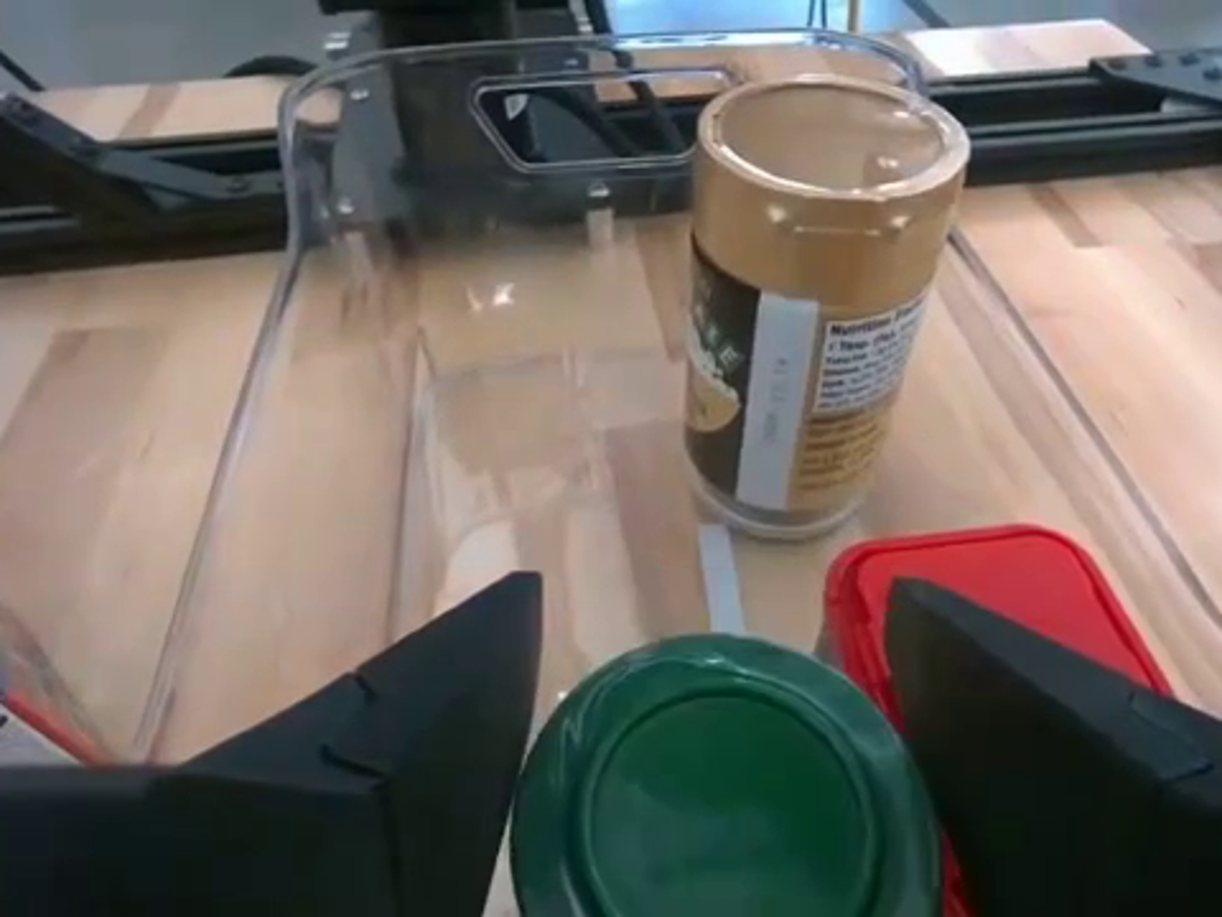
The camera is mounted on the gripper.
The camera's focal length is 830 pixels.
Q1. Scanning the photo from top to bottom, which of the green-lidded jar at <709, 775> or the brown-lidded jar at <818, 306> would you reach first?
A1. the brown-lidded jar

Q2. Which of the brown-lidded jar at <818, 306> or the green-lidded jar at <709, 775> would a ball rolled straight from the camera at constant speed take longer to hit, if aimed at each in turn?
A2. the brown-lidded jar

